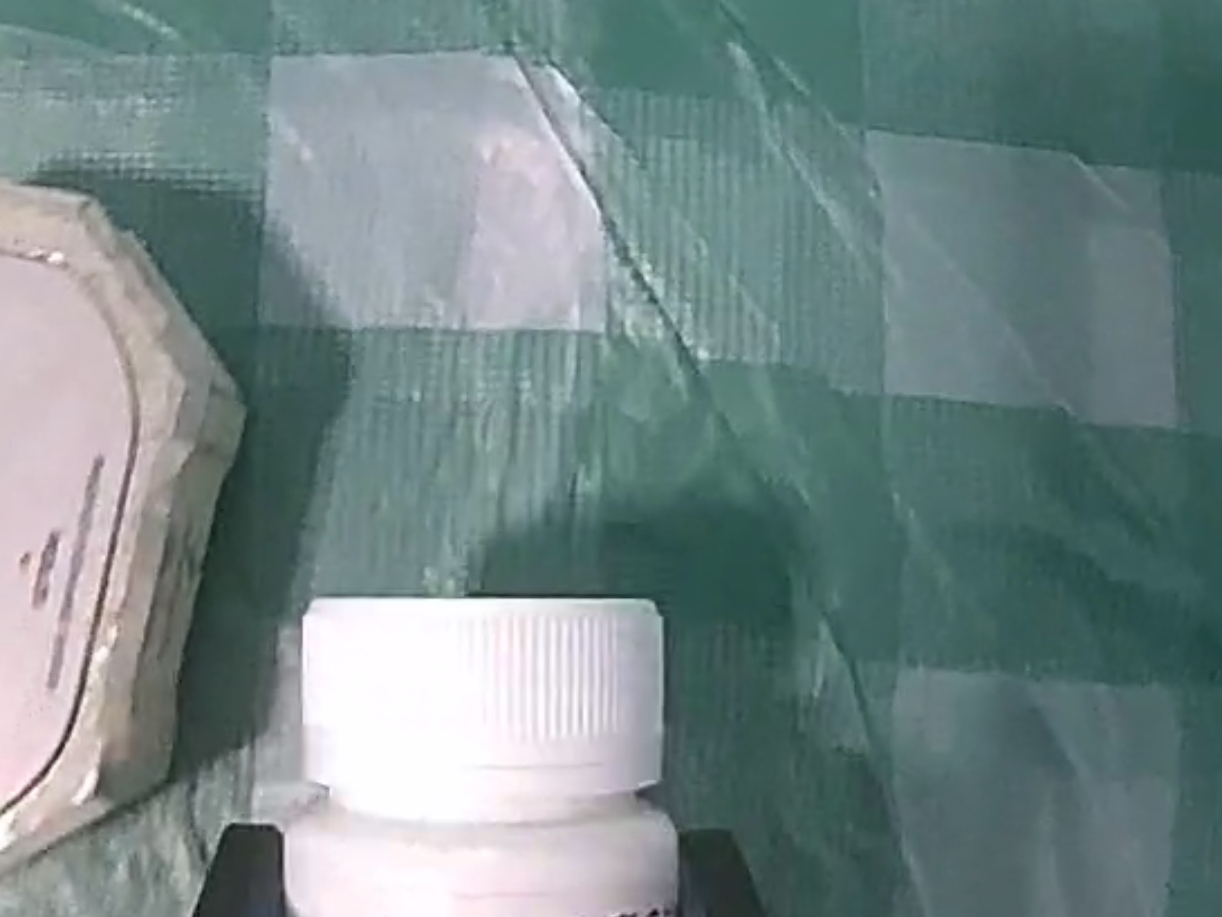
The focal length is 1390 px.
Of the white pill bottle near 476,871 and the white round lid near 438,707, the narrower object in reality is the white round lid.
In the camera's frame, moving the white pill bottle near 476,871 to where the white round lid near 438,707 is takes 0.3 cm left, 1.1 cm up and 0.4 cm forward.
